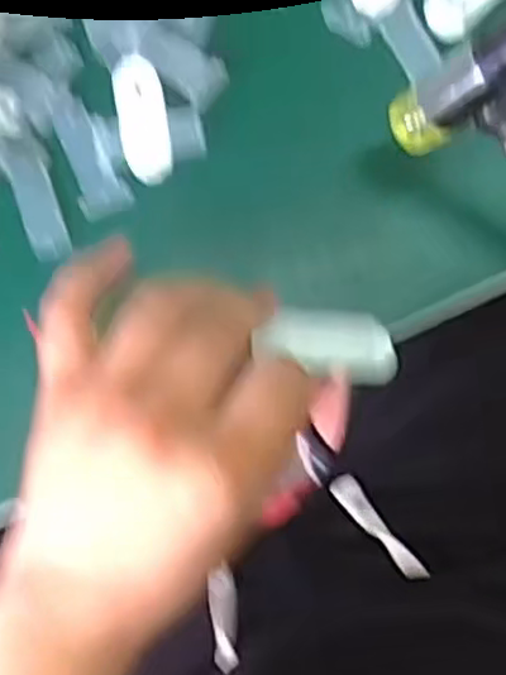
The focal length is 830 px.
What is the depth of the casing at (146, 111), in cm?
36.7
